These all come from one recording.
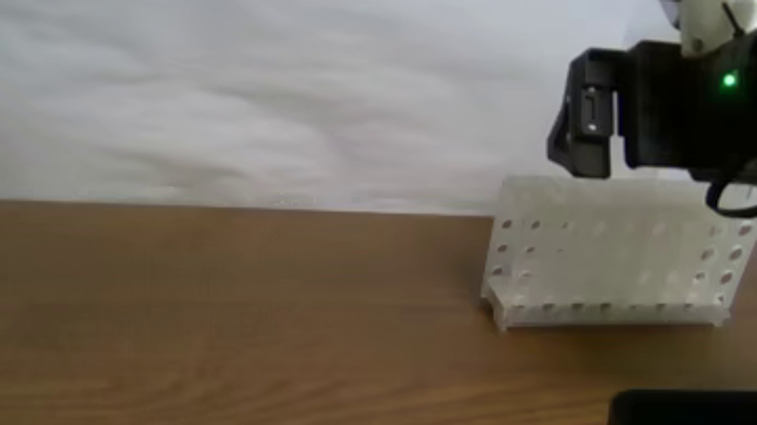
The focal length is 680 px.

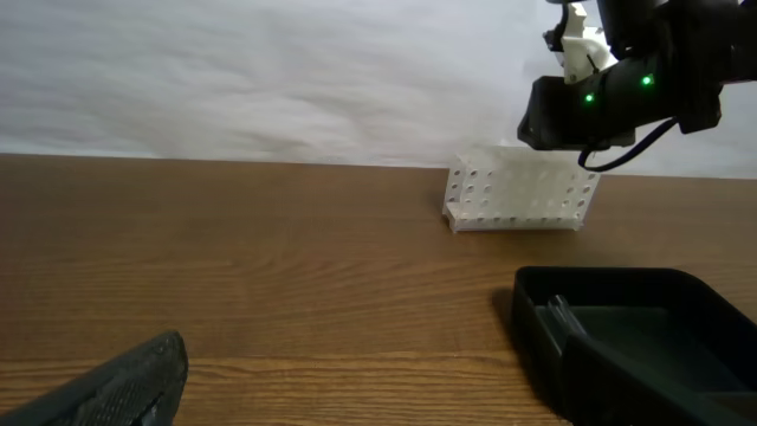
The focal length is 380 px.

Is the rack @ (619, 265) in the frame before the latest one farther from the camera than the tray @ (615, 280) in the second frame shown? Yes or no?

Yes

